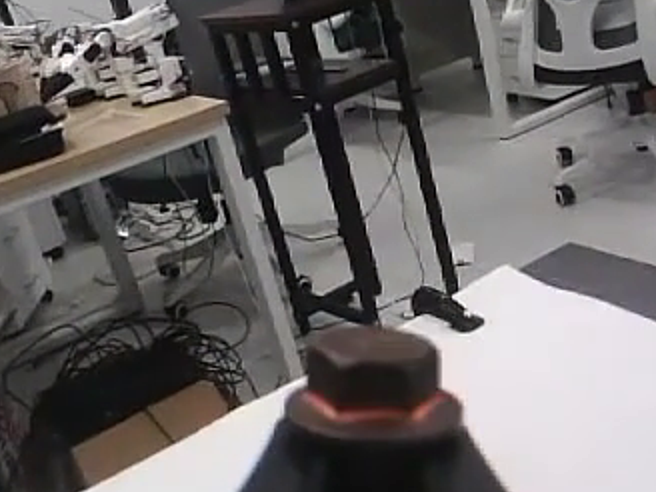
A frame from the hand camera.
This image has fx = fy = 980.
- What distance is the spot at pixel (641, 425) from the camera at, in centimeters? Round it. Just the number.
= 59
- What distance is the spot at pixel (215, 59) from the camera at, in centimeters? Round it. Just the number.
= 240
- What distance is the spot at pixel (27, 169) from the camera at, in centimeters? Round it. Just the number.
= 169
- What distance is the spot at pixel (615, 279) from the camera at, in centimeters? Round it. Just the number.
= 77
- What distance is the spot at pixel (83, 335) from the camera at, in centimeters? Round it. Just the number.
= 280
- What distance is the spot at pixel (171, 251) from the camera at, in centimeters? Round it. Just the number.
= 328
